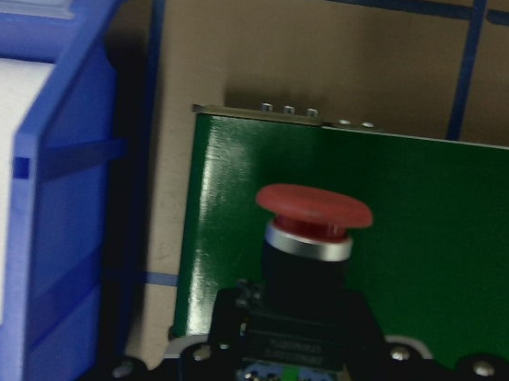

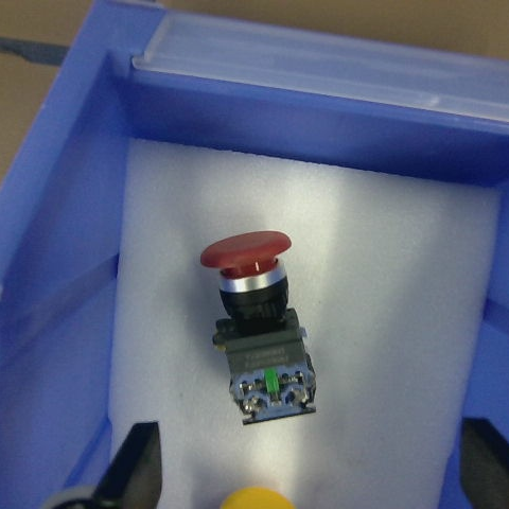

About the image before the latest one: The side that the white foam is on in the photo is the left.
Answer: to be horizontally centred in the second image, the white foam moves left.
